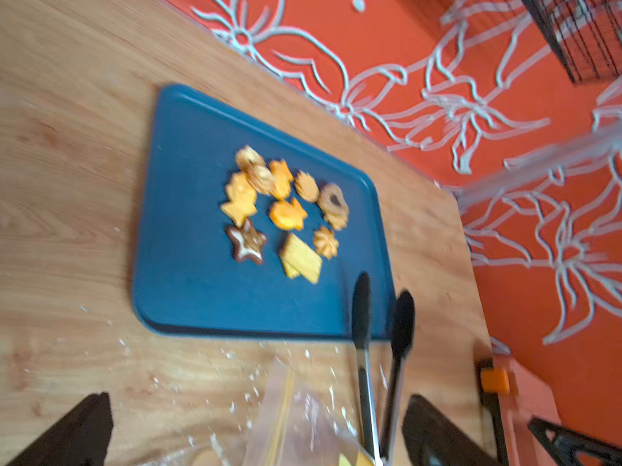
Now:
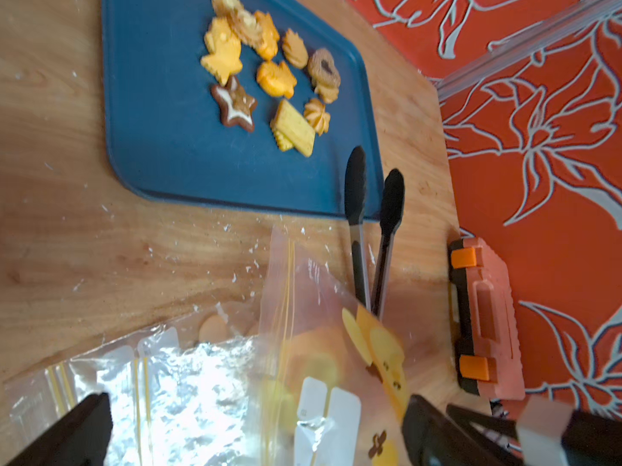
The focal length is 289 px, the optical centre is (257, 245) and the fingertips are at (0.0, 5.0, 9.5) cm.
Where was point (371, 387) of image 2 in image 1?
out of view
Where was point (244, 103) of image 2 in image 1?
[254, 242]
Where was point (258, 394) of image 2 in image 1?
out of view
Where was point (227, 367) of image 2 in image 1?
out of view
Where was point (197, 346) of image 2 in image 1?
out of view
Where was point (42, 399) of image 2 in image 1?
out of view
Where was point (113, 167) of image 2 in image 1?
[133, 306]
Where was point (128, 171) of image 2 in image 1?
[145, 309]
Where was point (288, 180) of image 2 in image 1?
[294, 305]
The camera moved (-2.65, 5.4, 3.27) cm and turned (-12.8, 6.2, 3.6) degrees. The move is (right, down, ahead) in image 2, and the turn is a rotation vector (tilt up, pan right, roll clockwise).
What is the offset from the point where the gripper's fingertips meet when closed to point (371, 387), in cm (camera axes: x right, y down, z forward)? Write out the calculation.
In image 1: out of view, so can't triangulate
Estimated depth ≈ 25.0 cm
Right of the camera ≈ 9.8 cm
Down from the camera ≈ 11.5 cm
Offset = (right, down, depth) - fingertips = (9.8, 11.5, 25.0) - (0.0, 5.0, 9.5) = (9.8, 6.5, 15.5) cm
Between the fingers? no
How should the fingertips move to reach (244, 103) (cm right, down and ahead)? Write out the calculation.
In image 1: (254, 242)
Lens distortion: small, but non-square pixels can throw off triangulation
Estimated depth ≈ 27.6 cm
Right of the camera ≈ -1.2 cm
Down from the camera ≈ -12.7 cm
Offset = (right, down, depth) - fingertips = (-1.2, -12.7, 27.6) - (0.0, 5.0, 9.5) = (-1.2, -17.7, 18.1) cm
Between the fingers? no
